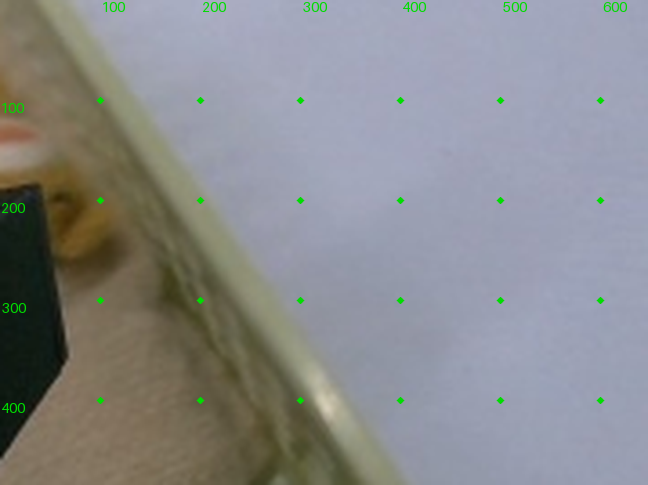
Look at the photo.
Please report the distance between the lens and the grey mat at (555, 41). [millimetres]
264 mm
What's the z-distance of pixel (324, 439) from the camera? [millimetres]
130 mm
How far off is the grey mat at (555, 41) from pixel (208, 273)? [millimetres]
172 mm
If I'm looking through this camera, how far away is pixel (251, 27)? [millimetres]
270 mm
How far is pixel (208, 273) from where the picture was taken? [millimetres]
147 mm
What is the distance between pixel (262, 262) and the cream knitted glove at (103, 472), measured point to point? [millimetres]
83 mm
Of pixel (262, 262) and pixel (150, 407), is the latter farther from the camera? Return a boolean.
false
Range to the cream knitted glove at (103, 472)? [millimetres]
162 mm
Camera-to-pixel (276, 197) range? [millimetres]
239 mm
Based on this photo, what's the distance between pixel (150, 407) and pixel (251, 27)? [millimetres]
149 mm
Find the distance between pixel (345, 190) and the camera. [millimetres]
239 mm
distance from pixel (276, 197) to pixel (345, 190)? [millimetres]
21 mm
